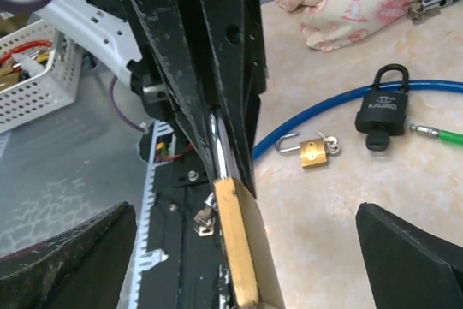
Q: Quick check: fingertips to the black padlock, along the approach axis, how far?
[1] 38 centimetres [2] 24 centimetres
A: 2
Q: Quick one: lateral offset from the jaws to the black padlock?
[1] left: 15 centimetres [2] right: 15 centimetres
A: 2
